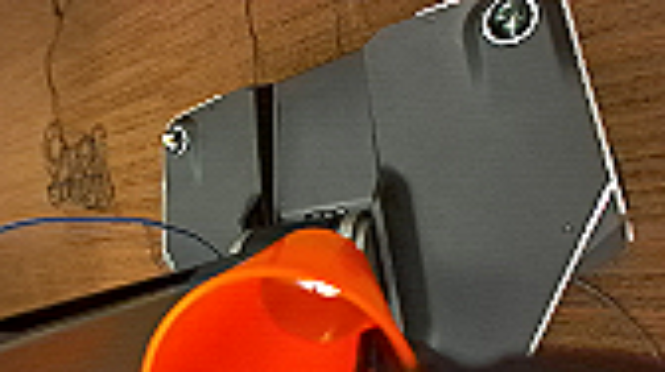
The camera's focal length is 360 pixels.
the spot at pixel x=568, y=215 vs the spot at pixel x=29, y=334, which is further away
the spot at pixel x=568, y=215

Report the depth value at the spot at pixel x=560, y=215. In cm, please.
roughly 35.7cm

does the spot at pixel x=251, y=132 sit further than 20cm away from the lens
yes

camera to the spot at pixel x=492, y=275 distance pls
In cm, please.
roughly 37.9cm

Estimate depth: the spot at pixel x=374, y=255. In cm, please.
roughly 39.0cm

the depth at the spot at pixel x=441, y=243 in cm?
roughly 40.4cm

